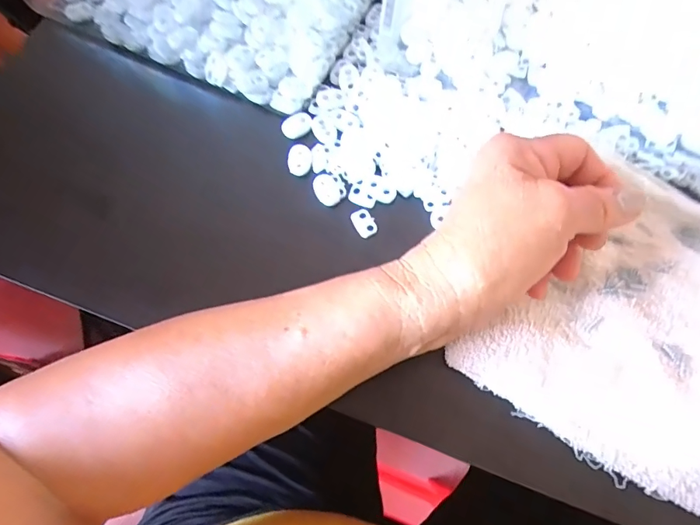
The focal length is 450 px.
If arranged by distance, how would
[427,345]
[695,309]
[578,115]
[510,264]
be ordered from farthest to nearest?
[578,115]
[695,309]
[427,345]
[510,264]

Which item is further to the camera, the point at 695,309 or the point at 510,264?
the point at 695,309

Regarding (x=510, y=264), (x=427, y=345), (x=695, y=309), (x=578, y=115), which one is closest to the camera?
(x=510, y=264)

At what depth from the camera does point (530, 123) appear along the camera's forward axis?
312 millimetres

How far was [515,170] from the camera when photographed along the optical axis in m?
0.20

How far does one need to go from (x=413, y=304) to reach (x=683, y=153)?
244 millimetres

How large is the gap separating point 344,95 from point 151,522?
1.285 ft

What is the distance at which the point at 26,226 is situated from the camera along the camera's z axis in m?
0.64

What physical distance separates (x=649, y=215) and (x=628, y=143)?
5.8cm

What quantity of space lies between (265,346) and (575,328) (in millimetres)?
179

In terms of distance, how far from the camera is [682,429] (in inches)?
9.25

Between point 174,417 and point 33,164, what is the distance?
49.5cm

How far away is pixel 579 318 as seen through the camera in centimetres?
26.4

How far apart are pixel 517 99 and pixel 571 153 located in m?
0.11

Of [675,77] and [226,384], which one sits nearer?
[226,384]

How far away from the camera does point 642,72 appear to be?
0.33 metres

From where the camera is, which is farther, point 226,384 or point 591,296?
point 591,296

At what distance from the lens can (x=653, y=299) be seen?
10.49 inches

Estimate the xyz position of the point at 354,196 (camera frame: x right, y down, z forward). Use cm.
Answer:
(0.3, -4.5, 30.6)

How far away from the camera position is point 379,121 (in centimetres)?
32.1

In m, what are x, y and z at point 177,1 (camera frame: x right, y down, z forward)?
(-0.133, -0.202, 0.345)

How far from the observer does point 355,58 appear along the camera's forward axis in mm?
346

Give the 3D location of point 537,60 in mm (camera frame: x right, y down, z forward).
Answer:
(139, -150, 332)
